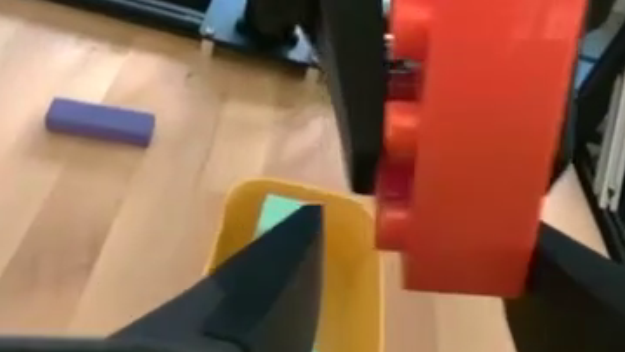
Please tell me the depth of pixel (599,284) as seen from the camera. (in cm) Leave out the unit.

7.0

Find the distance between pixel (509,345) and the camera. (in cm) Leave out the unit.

41.6

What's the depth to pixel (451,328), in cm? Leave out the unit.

41.4

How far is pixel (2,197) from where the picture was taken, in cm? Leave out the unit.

39.8

